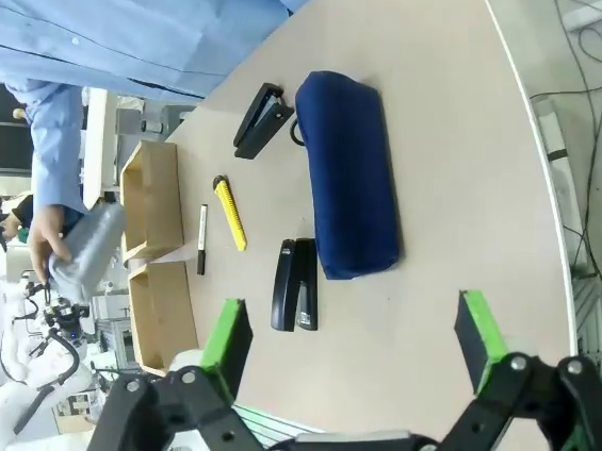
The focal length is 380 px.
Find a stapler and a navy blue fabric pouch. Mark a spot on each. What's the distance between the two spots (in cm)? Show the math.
Stapler: pixel (269, 113), depth ≈ 51.5 cm
Navy blue fabric pouch: pixel (339, 111), depth ≈ 36.8 cm
Gap across the image ≈ 10.1 cm
Depth gap = 51.5 − 36.8 = 14.7 cm
Distance = √(gap across the image² + depth gap²) = √(10.1² + 14.7²) = 17.8 cm
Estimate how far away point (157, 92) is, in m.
0.678
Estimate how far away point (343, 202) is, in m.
0.350
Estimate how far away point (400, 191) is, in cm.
38.9
